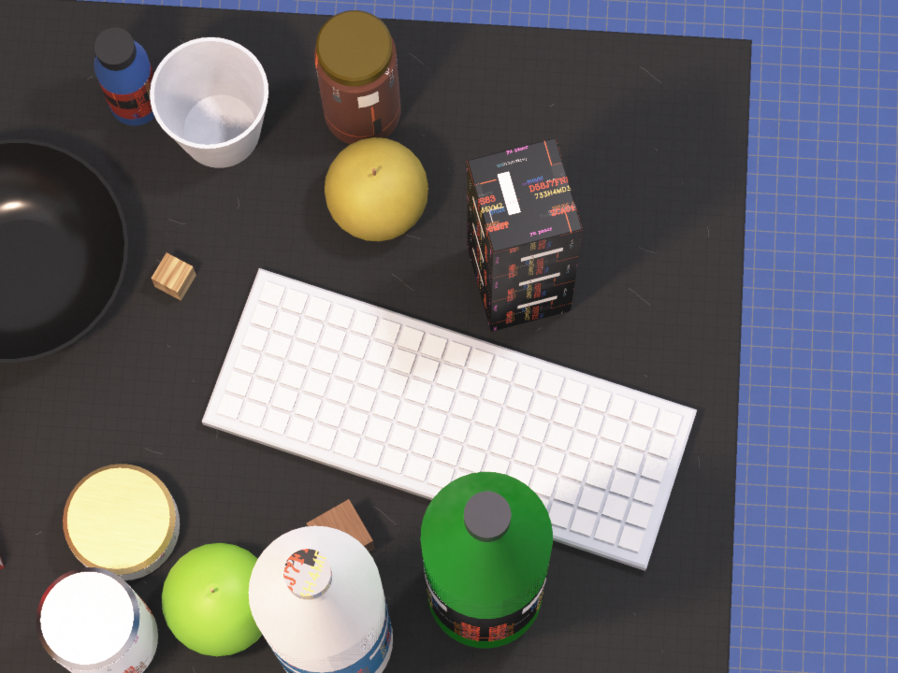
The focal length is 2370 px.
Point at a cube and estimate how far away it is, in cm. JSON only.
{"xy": [173, 276], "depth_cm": 184.3}
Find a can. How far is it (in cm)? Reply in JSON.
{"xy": [122, 521], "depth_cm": 178.3}
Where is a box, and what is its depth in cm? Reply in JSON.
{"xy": [522, 234], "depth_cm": 165.2}
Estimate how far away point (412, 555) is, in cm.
180.9
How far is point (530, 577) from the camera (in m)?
1.563
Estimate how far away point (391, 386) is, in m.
1.826
